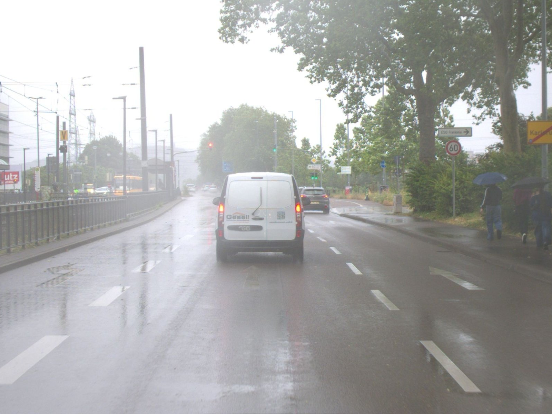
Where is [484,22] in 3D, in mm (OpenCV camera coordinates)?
(7154, -6286, 40623)

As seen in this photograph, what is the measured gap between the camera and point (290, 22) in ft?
162

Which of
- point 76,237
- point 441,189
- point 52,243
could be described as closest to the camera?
point 52,243

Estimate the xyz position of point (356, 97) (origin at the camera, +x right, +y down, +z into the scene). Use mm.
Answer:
(4061, -5443, 59243)

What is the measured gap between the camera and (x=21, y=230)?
24.0 meters

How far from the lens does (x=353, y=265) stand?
69.7 ft

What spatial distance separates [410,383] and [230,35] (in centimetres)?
4608

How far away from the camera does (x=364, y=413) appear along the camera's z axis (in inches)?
276

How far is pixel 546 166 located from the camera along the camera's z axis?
33451 mm

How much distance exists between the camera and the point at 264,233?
22324mm

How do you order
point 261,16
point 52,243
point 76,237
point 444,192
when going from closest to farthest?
1. point 52,243
2. point 76,237
3. point 444,192
4. point 261,16

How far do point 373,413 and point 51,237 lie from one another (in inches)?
840

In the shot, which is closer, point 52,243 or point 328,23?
point 52,243

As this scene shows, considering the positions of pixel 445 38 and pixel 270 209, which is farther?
pixel 445 38

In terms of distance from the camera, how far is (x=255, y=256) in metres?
22.4

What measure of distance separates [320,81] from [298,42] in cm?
788

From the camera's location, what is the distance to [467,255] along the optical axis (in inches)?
1000

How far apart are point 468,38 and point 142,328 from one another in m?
31.5

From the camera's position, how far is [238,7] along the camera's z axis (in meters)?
51.8

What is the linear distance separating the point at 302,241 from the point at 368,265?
1646 millimetres

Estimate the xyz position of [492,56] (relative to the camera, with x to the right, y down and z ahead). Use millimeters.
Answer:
(7157, -4923, 39004)

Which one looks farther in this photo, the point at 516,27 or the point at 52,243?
the point at 516,27

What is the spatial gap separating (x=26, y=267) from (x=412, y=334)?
9931 millimetres
